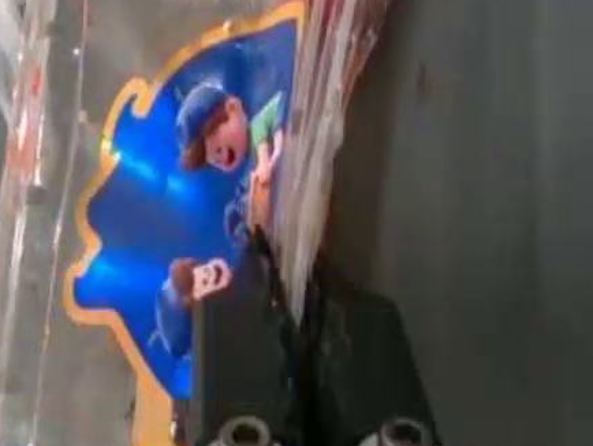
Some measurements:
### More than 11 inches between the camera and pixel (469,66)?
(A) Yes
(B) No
(B) No

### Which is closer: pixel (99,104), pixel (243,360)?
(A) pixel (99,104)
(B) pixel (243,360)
(B) pixel (243,360)

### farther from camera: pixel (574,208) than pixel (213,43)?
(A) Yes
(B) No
(B) No

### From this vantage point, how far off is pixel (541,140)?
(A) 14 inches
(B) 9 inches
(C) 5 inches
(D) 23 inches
(C) 5 inches

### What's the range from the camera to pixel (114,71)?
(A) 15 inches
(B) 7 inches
(B) 7 inches

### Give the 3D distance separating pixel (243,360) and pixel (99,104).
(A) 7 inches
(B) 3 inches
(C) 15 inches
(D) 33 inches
(B) 3 inches

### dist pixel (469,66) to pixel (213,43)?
2 inches

